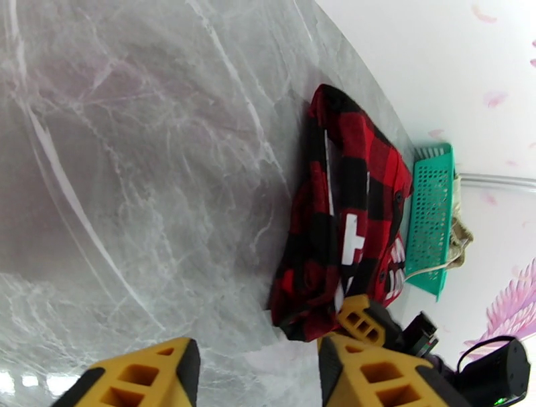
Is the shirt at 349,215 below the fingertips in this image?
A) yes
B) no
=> B) no
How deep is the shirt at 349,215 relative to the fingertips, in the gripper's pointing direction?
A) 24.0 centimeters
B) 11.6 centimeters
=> B) 11.6 centimeters
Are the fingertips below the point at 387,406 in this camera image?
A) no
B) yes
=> A) no
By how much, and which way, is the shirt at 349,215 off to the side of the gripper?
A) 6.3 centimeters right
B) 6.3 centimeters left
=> A) 6.3 centimeters right
